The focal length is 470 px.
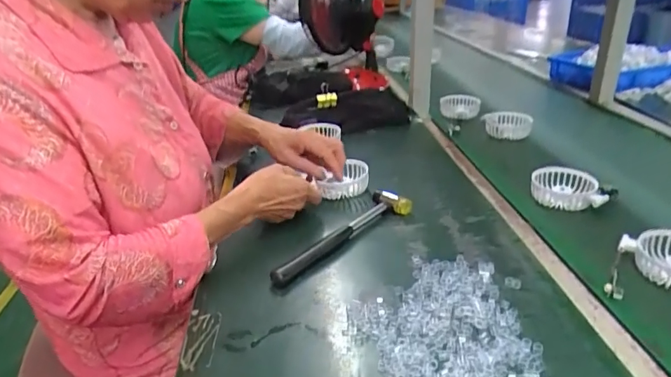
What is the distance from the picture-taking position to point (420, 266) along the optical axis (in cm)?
55.8

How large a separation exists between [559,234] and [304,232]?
356 mm

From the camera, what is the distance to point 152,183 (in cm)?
56.4

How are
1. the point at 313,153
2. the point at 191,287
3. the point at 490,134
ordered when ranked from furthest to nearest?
the point at 490,134
the point at 313,153
the point at 191,287

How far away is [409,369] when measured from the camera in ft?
1.401

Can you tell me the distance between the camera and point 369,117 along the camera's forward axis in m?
0.938

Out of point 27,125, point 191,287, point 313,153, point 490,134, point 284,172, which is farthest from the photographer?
point 490,134

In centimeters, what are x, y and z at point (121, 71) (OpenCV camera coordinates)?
(-25.5, -13.9, 55.5)

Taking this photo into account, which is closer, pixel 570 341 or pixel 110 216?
pixel 570 341

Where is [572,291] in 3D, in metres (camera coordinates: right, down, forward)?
(0.258, 0.112, 0.509)

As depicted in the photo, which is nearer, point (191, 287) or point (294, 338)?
point (294, 338)

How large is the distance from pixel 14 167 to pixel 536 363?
513mm

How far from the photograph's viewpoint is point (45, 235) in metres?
0.454

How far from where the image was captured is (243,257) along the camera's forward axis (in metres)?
0.588

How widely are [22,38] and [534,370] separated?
57.6 centimetres

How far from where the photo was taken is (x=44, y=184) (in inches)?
17.73

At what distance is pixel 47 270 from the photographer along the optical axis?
0.455 meters

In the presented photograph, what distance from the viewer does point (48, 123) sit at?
18.03 inches

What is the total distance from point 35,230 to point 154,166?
15.2cm

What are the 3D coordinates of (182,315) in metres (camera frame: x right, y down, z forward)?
(-0.208, 0.173, 0.634)

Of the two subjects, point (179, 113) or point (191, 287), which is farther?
point (179, 113)

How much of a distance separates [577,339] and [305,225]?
35.5cm

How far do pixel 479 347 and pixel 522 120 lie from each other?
1.887 ft
